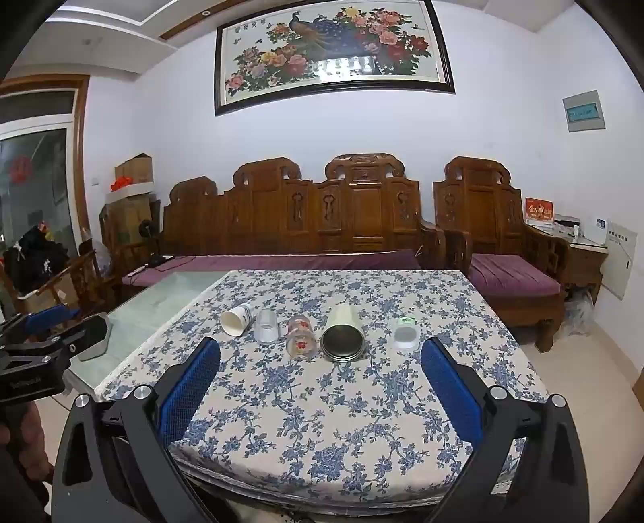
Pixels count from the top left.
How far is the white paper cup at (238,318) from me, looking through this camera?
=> 58.9 centimetres
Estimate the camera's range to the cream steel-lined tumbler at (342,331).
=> 51.0 centimetres
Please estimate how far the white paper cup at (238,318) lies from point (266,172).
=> 135.6 centimetres
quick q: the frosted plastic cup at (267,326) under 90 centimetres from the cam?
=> yep
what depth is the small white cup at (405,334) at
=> 49.9 centimetres
